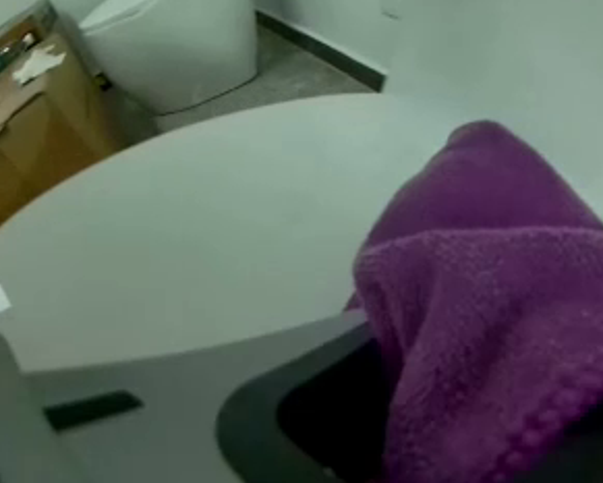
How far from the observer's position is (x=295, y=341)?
0.300ft

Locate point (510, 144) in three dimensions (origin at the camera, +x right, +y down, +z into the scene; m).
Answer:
(0.069, -0.030, 0.085)

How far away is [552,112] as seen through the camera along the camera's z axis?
0.199 m

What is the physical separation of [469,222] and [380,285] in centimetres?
3.2

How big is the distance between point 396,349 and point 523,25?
276 mm

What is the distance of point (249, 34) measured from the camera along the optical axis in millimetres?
1041

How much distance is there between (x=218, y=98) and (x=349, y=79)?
52.3 cm

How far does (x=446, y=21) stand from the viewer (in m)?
0.236

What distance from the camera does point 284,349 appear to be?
8.7 centimetres

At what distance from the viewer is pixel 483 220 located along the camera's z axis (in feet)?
0.269

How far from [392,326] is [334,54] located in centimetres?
121.2

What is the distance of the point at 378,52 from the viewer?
84.0cm

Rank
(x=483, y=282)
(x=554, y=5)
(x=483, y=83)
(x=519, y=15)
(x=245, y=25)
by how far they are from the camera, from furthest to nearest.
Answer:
(x=245, y=25), (x=483, y=83), (x=519, y=15), (x=554, y=5), (x=483, y=282)

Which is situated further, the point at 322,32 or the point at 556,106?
the point at 322,32

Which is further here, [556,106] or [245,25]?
[245,25]

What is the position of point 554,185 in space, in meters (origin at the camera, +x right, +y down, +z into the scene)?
(0.078, -0.014, 0.076)

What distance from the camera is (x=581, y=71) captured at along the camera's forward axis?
156 millimetres

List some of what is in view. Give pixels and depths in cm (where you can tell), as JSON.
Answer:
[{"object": "cloth", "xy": [529, 309], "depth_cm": 5.8}, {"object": "lid", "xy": [187, 245]}]
